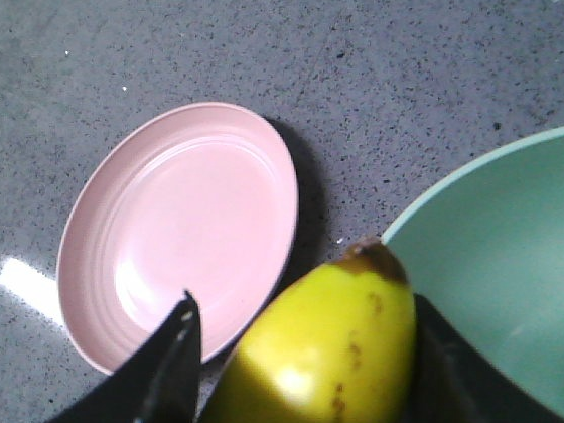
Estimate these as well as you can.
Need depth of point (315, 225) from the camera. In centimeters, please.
31 cm
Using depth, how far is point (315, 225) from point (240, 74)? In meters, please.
0.16 m
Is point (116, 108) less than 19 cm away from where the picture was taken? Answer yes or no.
no
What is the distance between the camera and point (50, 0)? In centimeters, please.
60 cm
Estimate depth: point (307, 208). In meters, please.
0.32 m
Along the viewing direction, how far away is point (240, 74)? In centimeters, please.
40 cm
